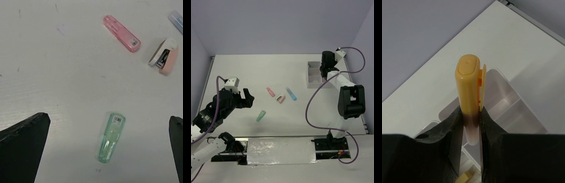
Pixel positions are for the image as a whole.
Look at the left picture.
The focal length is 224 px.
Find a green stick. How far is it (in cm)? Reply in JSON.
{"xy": [112, 137], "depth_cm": 37.1}
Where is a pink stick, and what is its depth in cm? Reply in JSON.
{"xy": [121, 33], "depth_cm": 41.3}
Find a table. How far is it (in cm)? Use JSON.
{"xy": [71, 110], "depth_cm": 37.4}
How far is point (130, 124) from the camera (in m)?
0.40
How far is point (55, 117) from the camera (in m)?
0.37
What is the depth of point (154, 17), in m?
0.45
